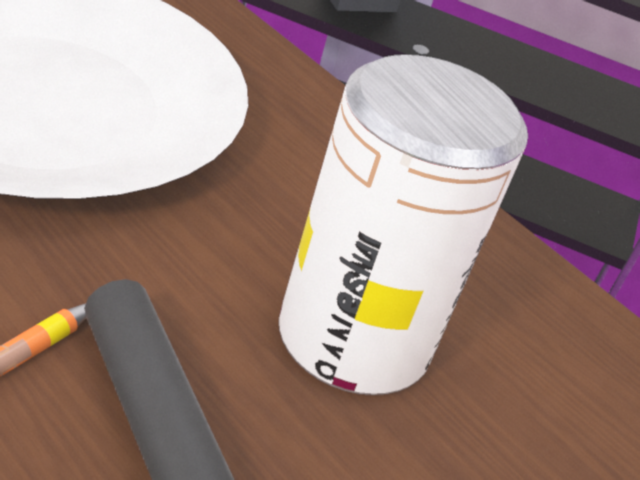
How far away does the spot at 260,354 sit from the point where this was shot?
A. 4.4 in B. 10.5 in C. 16.0 in D. 6.8 in
Answer:
C
How far away does the spot at 68,77 sit from the point where this was shot?
A. 20.4 in B. 13.1 in
Answer:
A
How far away does the spot at 135,134 sit from the point where this was shot?
A. 9.6 in B. 19.5 in
Answer:
B
How far away does the can at 397,220 sit from the point where this was shot?
A. 13.5 in B. 27.4 in
Answer:
A
